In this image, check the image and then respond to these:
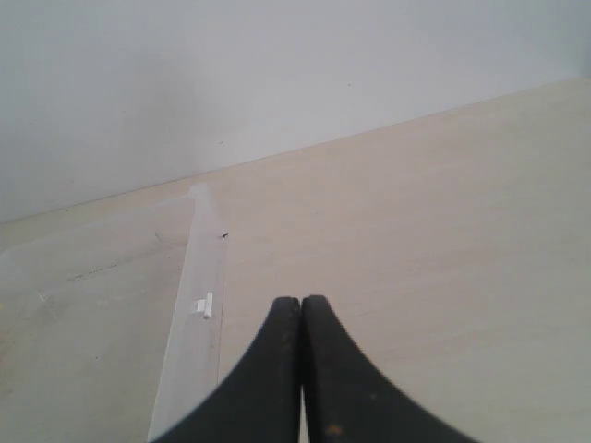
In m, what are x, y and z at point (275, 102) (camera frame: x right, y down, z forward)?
(-0.027, -0.146, 0.660)

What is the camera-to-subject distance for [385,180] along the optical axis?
55.3 cm

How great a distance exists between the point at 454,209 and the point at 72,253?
0.427 meters

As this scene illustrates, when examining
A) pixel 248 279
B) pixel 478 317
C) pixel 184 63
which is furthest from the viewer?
pixel 184 63

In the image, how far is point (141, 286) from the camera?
19.46 inches

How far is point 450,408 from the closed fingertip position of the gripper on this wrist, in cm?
22.0

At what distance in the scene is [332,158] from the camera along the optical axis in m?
0.648

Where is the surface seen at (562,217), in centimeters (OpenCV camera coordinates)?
(24.4, 1.3, 41.7)

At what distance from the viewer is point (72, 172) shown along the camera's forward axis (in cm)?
71.3

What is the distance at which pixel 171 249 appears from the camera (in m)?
0.540

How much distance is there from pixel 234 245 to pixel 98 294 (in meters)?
0.156

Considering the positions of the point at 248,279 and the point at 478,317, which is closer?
the point at 478,317

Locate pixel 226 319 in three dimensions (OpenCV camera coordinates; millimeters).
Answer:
(-61, 106, 414)

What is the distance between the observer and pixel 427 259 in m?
0.414

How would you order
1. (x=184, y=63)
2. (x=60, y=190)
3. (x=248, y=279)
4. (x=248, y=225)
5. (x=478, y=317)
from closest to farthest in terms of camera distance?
(x=478, y=317), (x=248, y=279), (x=248, y=225), (x=184, y=63), (x=60, y=190)

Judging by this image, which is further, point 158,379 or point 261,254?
point 261,254

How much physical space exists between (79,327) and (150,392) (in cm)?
14.0

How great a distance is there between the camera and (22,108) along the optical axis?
2.120 ft

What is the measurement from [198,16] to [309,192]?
10.44 inches

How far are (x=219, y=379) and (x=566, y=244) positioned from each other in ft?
1.012

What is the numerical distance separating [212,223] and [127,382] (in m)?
0.188

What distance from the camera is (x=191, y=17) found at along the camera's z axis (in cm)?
58.3

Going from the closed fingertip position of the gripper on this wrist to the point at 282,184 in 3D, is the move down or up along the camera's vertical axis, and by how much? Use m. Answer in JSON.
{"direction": "up", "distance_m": 0.060}

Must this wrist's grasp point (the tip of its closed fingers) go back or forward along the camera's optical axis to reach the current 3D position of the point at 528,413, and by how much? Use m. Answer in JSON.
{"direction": "forward", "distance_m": 0.157}

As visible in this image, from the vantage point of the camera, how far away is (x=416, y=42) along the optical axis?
61.7 cm

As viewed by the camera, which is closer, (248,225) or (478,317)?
(478,317)

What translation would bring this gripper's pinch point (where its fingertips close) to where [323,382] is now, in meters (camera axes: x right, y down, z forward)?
(0.003, -0.003, -0.043)
